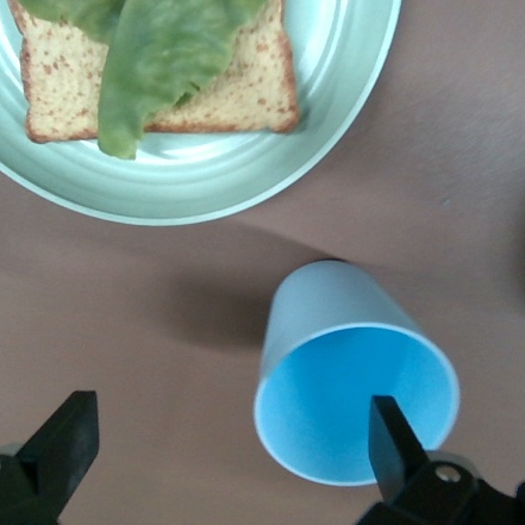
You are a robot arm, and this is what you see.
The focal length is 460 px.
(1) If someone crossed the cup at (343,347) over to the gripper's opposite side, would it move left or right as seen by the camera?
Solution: left
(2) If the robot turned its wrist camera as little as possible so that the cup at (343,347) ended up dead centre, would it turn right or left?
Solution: right
